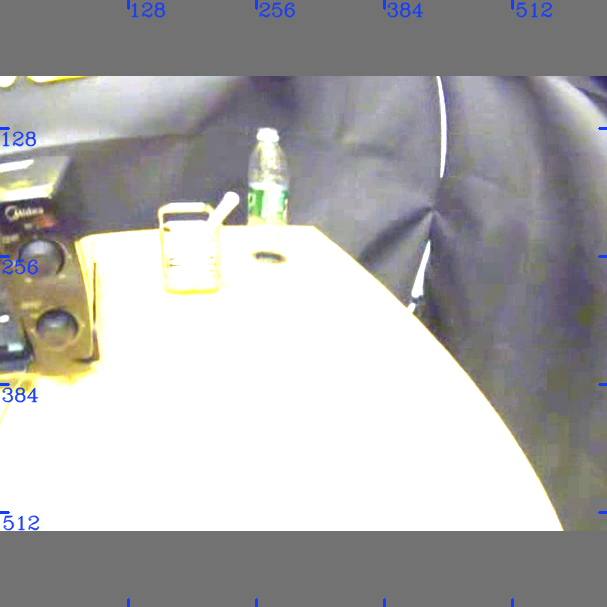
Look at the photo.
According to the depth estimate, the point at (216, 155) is 32.5 in from the camera.
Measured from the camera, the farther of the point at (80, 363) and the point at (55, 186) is the point at (80, 363).
